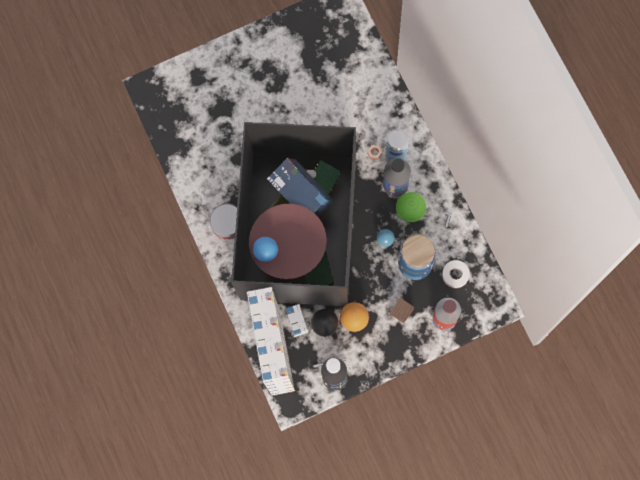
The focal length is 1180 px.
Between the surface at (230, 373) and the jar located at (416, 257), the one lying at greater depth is the surface at (230, 373).
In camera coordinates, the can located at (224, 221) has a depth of 288 centimetres.
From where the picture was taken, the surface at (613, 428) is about 366 centimetres away.
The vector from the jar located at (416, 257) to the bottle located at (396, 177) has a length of 20 centimetres.
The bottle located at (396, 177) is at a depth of 279 centimetres.
